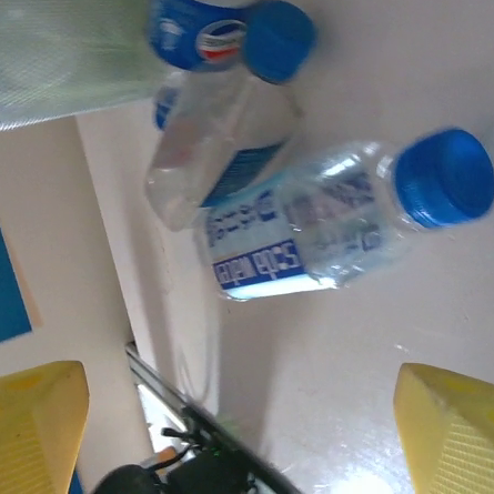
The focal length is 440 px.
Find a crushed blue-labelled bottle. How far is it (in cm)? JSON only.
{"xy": [338, 215], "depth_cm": 17.0}
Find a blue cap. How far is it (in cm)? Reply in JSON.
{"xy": [445, 182], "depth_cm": 13.6}
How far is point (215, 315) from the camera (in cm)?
40.0
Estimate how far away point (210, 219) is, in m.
0.24
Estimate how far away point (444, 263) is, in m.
0.19
